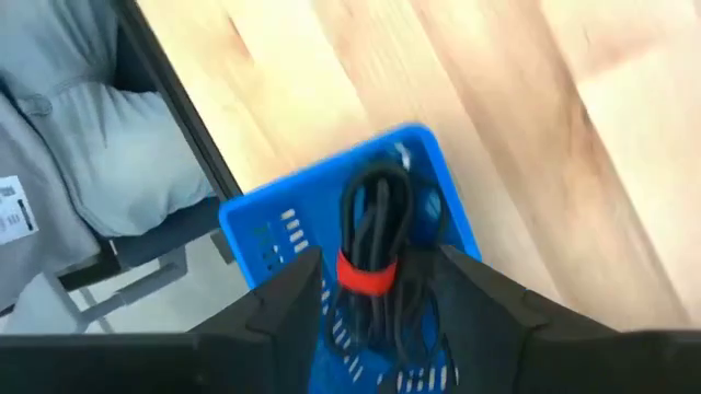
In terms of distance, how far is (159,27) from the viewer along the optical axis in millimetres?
233

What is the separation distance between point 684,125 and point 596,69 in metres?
0.042

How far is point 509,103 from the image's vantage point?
6.72 inches

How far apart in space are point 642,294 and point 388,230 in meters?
0.129

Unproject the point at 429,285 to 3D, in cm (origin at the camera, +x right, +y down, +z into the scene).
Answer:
(4.2, 4.4, 18.4)

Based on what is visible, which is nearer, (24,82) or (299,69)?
(299,69)

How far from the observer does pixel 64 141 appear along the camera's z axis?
54.3 centimetres

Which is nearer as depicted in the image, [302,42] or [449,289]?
[449,289]

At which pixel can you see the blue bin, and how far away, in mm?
(263, 229), 194 mm

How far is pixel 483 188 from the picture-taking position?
0.608ft

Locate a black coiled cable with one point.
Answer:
(377, 236)

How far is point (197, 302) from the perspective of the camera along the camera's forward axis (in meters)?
1.424

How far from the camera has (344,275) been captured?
0.175 meters

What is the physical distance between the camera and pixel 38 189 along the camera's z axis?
530mm

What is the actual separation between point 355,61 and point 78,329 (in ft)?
1.673

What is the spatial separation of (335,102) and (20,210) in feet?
1.866

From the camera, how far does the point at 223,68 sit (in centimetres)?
22.3

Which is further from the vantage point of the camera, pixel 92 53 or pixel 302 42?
pixel 92 53

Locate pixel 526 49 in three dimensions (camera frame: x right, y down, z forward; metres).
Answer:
(0.082, -0.069, 0.162)
